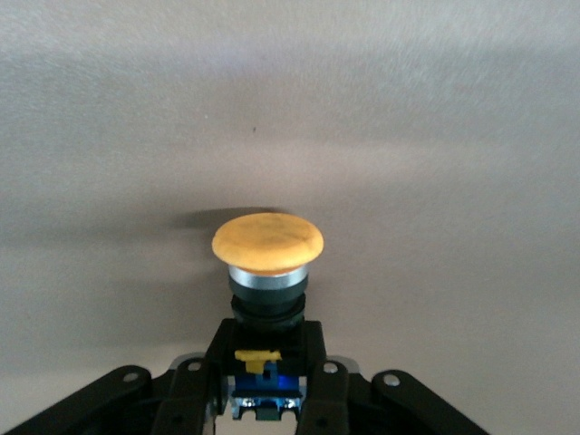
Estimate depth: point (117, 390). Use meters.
Relative to the camera, point (117, 390) sits at a depth of 0.103m.
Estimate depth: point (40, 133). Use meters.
Relative to the camera, point (40, 133) sits at a depth of 0.125m.
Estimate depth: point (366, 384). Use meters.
Relative to the camera, point (366, 384) sits at a depth of 0.116m.
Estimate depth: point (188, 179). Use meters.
Relative to the camera, point (188, 179) sits at a depth of 0.135m.
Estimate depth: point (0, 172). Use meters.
Relative to the camera, point (0, 172) sits at a depth of 0.129m.
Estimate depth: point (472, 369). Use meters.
Relative to the camera, point (472, 369) sits at a depth of 0.188m.
